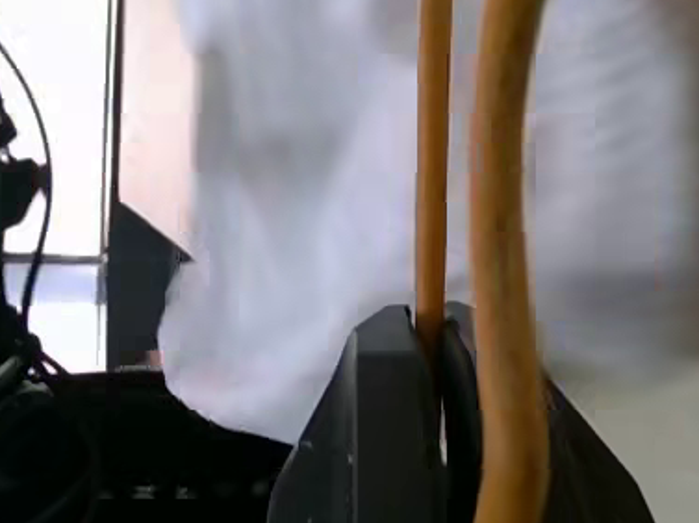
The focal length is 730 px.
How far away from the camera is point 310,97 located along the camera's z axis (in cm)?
22.4

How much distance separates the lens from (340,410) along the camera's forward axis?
71 millimetres

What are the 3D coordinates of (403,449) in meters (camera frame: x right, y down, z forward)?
(0.005, 0.017, 0.065)

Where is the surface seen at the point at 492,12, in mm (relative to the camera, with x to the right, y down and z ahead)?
(11, -19, 56)

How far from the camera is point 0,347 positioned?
438 mm

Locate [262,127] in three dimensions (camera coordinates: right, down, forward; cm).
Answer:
(-3.2, -4.9, 26.7)

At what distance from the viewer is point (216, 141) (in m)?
0.305

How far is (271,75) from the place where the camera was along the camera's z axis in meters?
0.254

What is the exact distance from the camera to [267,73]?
10.12 inches

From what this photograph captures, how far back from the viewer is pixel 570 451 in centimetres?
6.7

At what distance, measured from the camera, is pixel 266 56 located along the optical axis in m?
0.257

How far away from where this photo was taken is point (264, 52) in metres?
0.259
